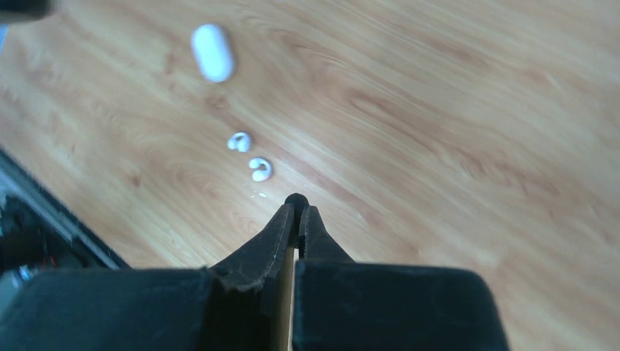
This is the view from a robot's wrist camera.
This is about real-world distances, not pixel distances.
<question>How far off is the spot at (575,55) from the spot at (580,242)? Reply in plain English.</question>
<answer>They're about 0.16 m apart.</answer>
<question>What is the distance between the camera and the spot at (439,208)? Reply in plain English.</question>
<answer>It's roughly 0.31 m from the lens.</answer>
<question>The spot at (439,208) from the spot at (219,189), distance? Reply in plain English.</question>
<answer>roughly 0.25 m</answer>
